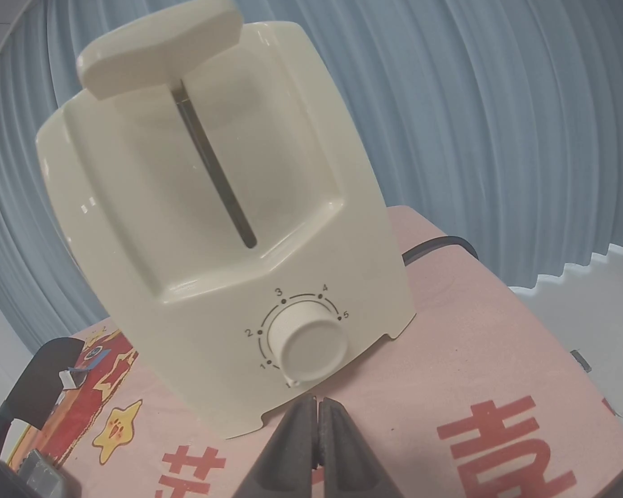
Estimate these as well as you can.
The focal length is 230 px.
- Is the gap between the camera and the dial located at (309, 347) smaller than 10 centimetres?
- Yes.
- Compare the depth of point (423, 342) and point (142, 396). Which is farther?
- Point (142, 396).
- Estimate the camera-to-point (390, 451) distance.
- Approximately 6.6 centimetres.
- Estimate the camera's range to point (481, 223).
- Approximately 79.4 centimetres.
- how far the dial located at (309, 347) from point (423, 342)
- Approximately 6.8 centimetres.
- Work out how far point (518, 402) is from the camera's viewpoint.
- Approximately 5.9 centimetres.
